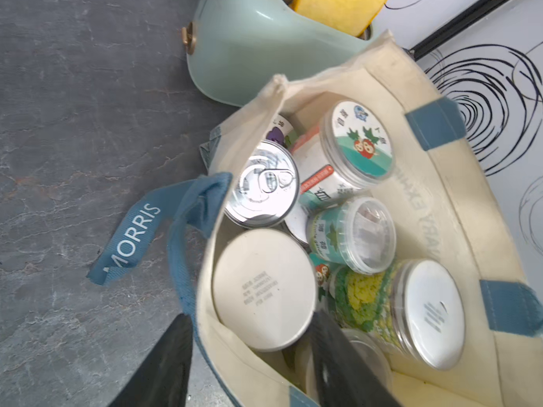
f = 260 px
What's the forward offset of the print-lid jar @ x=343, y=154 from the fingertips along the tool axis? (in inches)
5.8

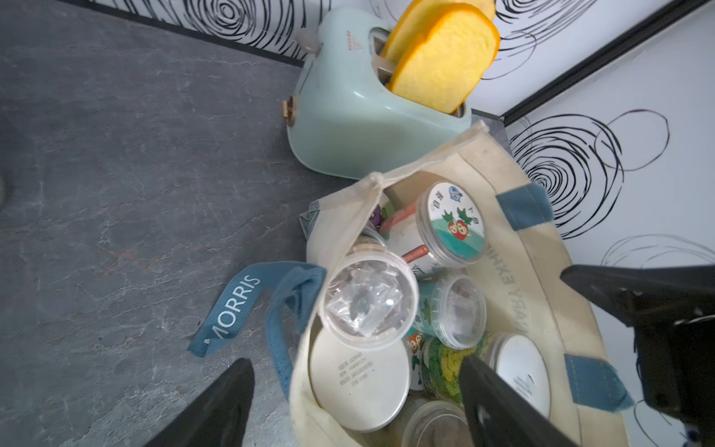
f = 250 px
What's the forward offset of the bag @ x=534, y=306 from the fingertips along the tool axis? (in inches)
5.2

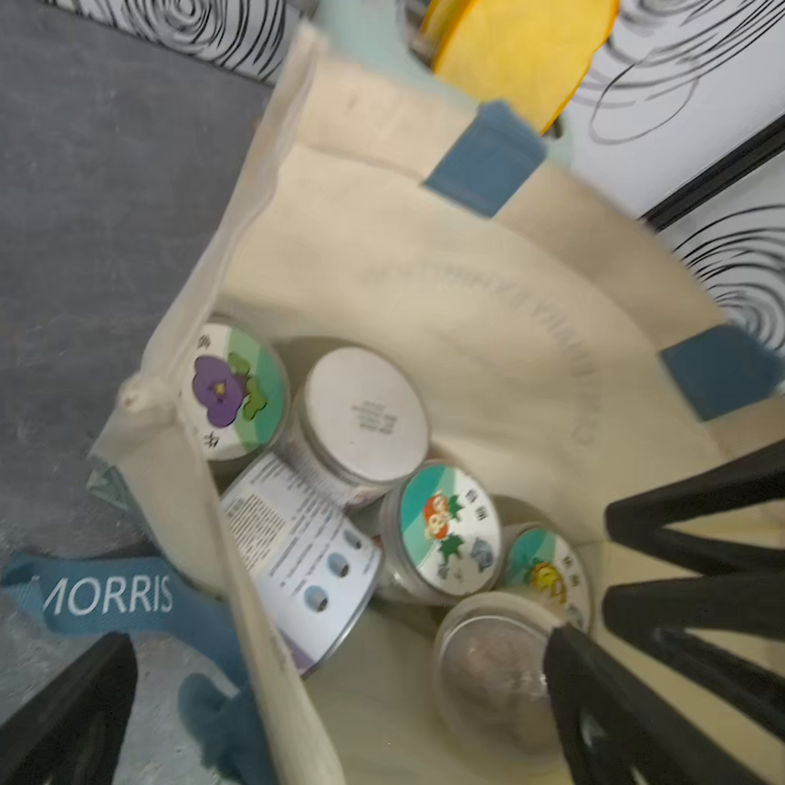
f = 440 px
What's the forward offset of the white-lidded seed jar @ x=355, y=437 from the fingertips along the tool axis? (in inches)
5.8

